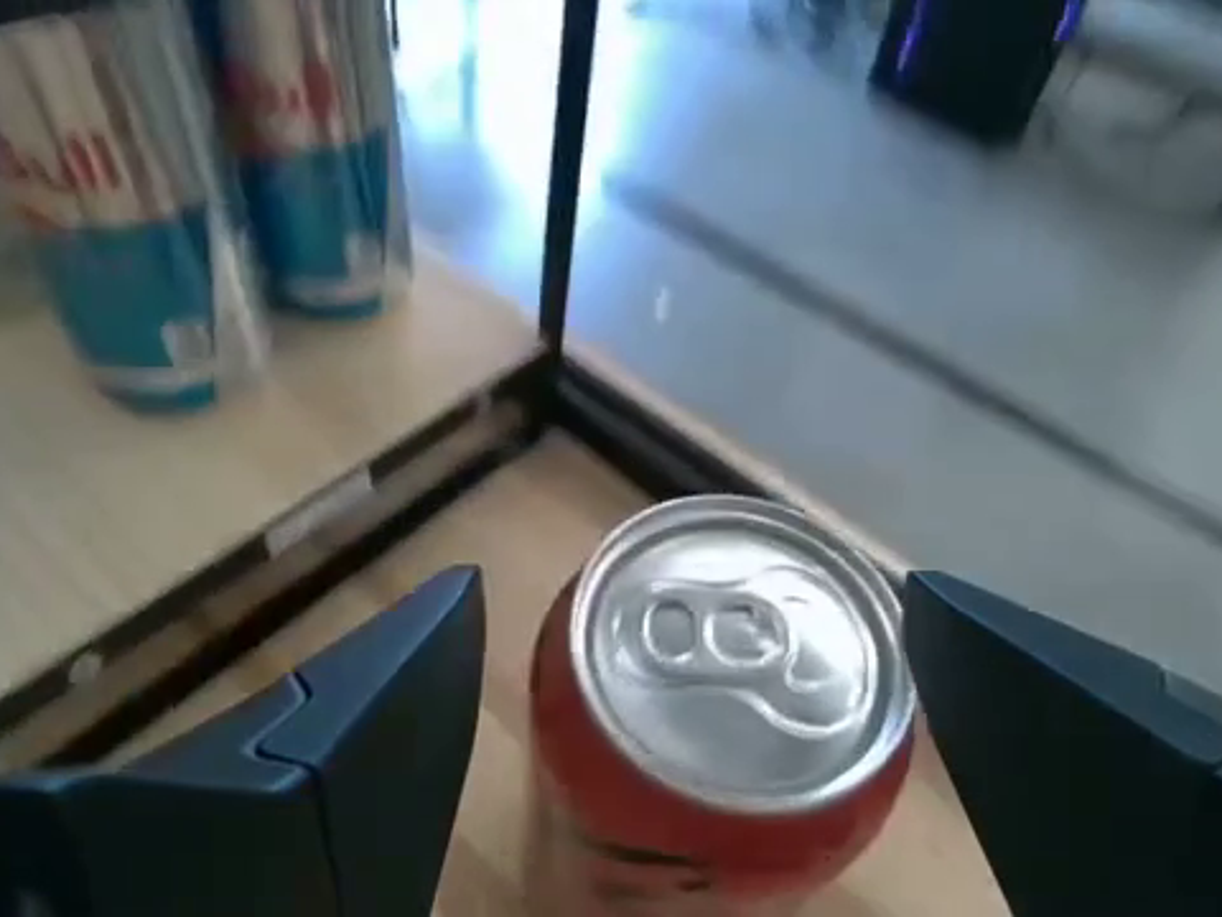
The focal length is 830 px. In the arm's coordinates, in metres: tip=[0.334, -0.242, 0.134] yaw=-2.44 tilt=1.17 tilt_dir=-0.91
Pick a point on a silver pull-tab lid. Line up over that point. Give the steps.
Silver pull-tab lid: at (729, 689)
Going straight down, the gripper lands at: (694, 687)
Gap right in the picture ≈ 0.006 m
Gap up in the picture ≈ 0.000 m
Picture right, in the arm's axes = (cos(yaw), sin(yaw)) = (cos(-2.44), sin(-2.44)) = (-0.764, -0.645)
Picture up, in the arm's axes = (-sin(yaw), cos(yaw)) = (0.645, -0.764)
Move = gap right × picture right + gap up × picture up = 0.006 × (-0.764, -0.645) + 0.000 × (0.645, -0.764) = (-0.005, -0.004) m
Goal = tip + move = (0.334, -0.242) + (-0.005, -0.004) = (0.329, -0.246) m
Distance to move = √((-0.005)² + (-0.004)²) = 0.006 m
Already lined up (within 0.02 m)? 0.006 < 0.02, so yes
